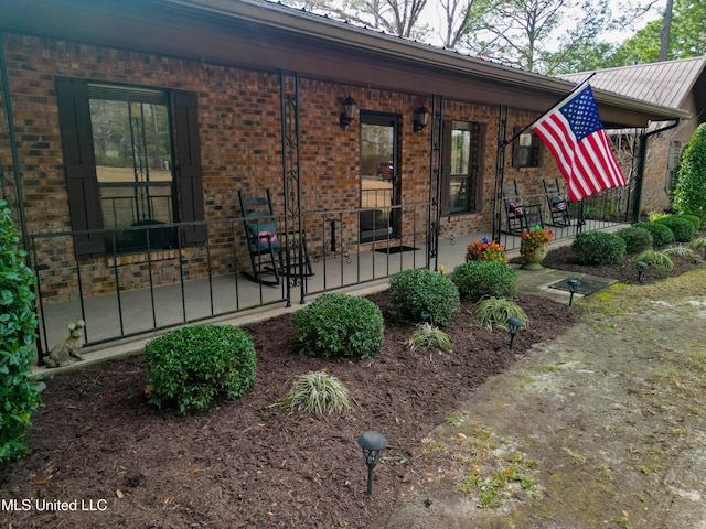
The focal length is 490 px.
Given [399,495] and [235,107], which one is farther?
[235,107]

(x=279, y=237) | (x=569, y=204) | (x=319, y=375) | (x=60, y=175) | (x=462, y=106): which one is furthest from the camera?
(x=569, y=204)

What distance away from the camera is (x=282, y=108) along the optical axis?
4.18 m

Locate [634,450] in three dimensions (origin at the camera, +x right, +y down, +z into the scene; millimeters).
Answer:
(1490, 982, 2582)

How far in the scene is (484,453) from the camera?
252 centimetres

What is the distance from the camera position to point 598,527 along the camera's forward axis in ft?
6.64

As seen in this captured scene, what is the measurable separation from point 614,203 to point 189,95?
1194 centimetres

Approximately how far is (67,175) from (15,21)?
80.8 inches

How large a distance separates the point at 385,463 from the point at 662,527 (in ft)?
3.92

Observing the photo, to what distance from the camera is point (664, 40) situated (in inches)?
834

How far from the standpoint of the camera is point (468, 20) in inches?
717

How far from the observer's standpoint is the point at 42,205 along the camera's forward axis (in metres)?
4.45

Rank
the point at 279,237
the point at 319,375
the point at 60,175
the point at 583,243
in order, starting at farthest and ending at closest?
the point at 583,243
the point at 279,237
the point at 60,175
the point at 319,375

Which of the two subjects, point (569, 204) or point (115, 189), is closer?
point (115, 189)

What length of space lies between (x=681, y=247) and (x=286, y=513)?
856 cm

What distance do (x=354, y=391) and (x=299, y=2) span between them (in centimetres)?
1632

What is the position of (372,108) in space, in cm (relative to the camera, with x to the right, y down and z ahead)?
(28, -227, 711)

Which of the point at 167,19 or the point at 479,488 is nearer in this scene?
the point at 479,488

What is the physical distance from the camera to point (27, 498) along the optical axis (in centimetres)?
203

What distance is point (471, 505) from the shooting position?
2.14m

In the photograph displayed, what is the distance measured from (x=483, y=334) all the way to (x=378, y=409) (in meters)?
1.63

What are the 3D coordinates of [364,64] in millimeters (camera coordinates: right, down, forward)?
(106, -1828, 4461)

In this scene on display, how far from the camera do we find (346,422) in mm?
2719
